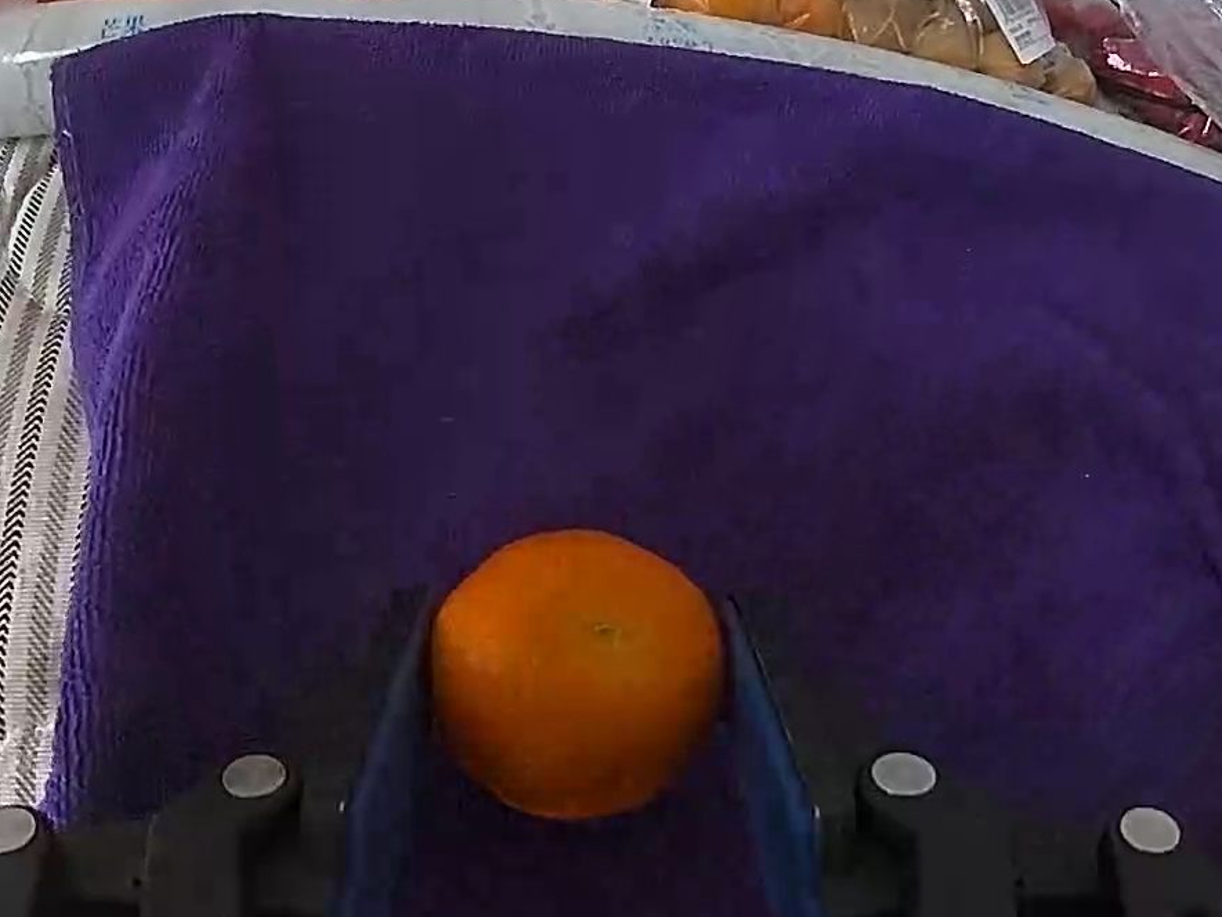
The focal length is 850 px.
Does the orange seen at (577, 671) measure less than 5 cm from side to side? Yes.
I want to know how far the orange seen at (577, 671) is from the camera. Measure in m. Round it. 0.10 m.
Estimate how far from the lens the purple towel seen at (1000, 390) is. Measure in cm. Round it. 18 cm.
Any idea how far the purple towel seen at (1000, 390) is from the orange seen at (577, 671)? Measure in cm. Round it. 13 cm.
